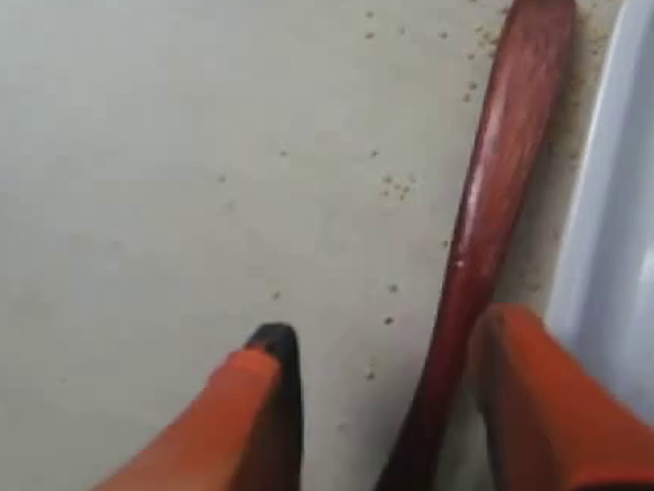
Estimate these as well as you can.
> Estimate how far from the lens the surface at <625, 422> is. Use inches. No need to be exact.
About 3 inches.
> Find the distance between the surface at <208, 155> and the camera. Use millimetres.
About 161 millimetres.
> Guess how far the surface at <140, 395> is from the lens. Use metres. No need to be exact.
About 0.16 metres.
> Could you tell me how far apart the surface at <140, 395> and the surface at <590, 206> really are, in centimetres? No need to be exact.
About 10 centimetres.
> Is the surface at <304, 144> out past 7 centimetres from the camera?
Yes.
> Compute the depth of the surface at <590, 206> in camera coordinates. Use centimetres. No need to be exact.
About 16 centimetres.
